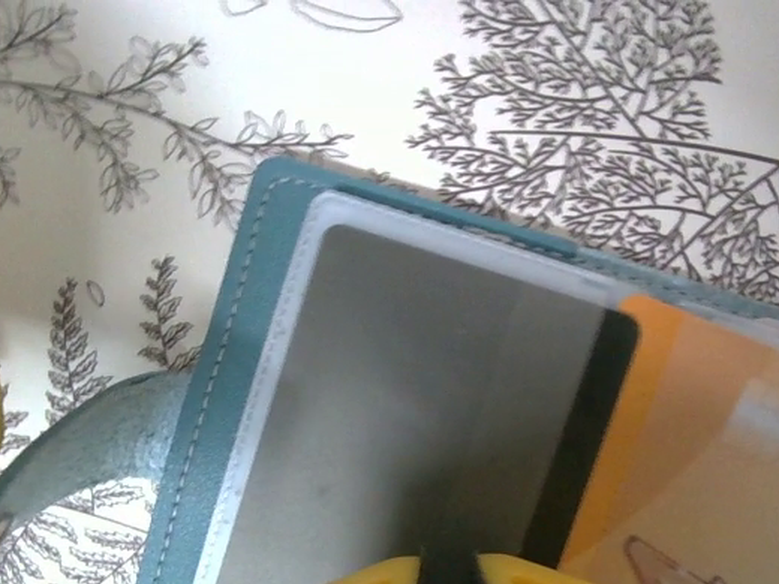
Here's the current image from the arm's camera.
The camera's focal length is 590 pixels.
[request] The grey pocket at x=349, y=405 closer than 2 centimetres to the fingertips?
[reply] No
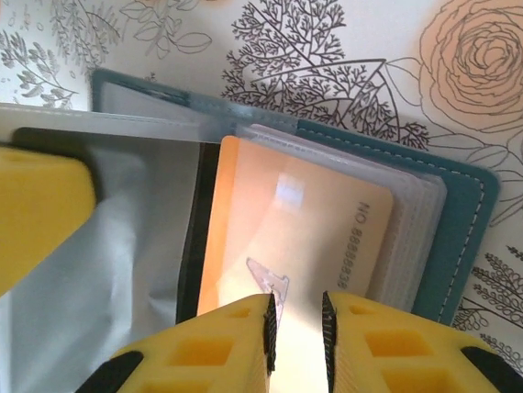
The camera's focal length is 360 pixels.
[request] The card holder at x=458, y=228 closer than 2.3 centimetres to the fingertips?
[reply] No
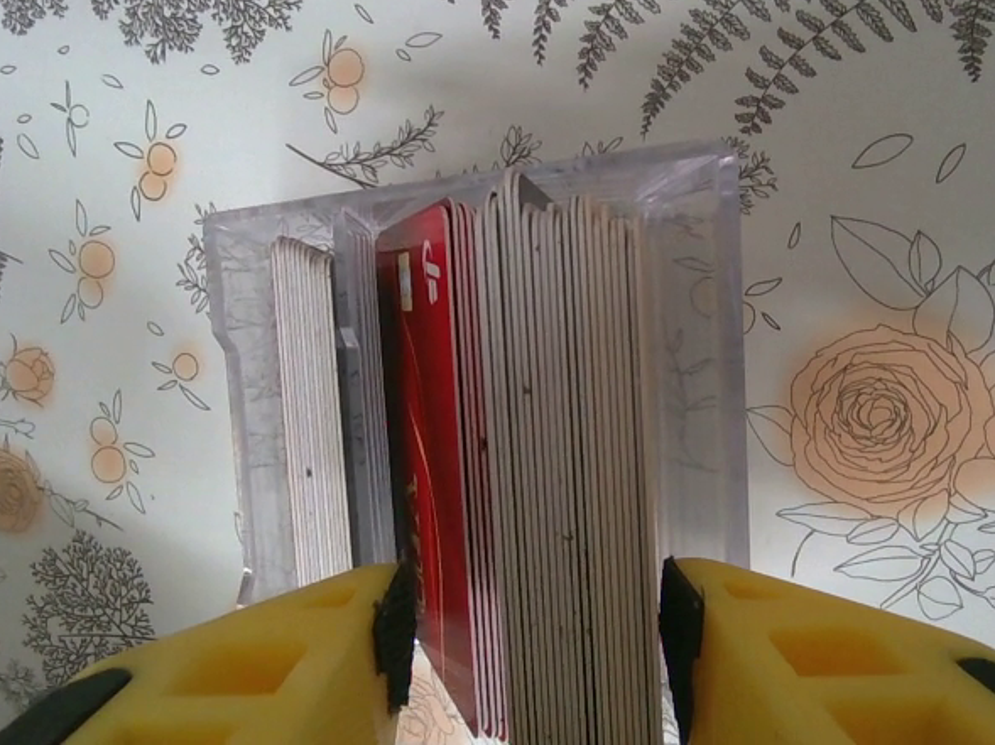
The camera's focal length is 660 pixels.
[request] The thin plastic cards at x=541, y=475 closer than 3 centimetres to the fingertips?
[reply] Yes
